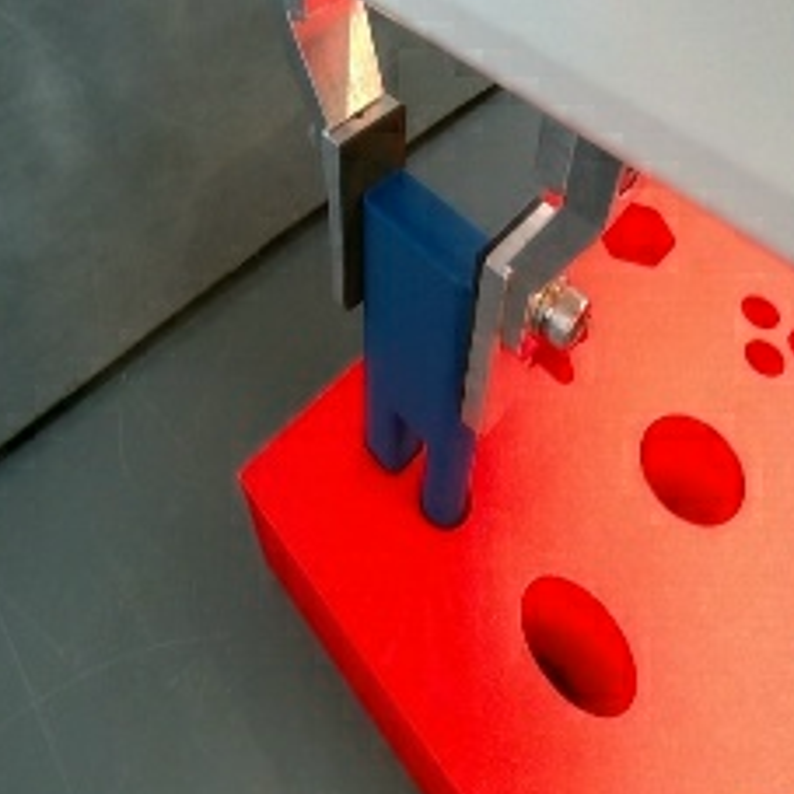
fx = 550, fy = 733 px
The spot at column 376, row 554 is 5cm above the table.
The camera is 21cm above the table.
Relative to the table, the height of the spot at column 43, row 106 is 7cm.
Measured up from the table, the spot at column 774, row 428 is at 5cm.
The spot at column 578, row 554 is 5cm above the table.
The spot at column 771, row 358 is 5cm above the table.
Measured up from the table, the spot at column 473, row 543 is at 5cm.
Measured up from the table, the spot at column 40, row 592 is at 0cm.
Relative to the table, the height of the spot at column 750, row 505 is 5cm.
